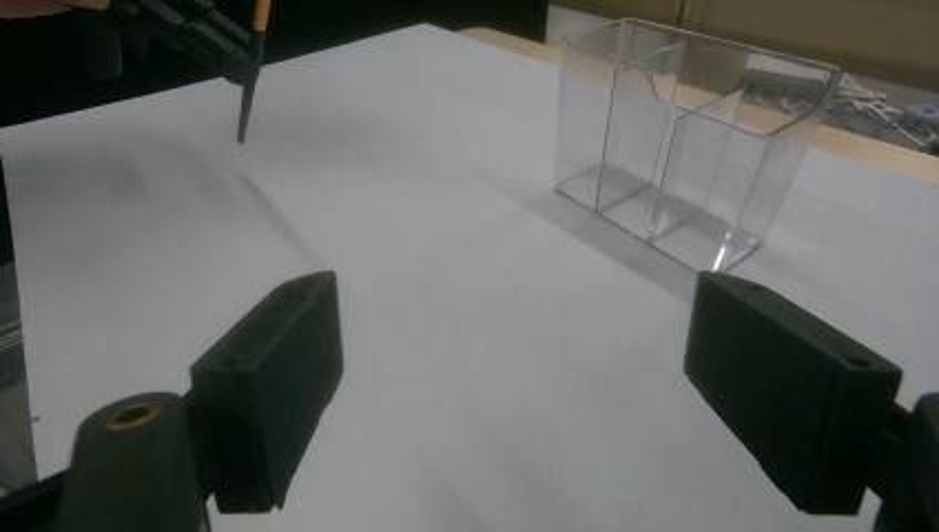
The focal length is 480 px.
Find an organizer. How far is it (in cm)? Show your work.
Pixel: (636, 127)
Edges: (558, 118), (793, 174)
Apparent size = √((793 − 558)² + (174 − 118)²) = 242 px
Actual size ≈ 13.3 cm
Depth = focal length × actual size / apparent size = 480 × 13.3 / 242 = 26.4 cm
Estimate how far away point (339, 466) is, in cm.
19.8
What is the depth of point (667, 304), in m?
0.258
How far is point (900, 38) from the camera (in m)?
1.223
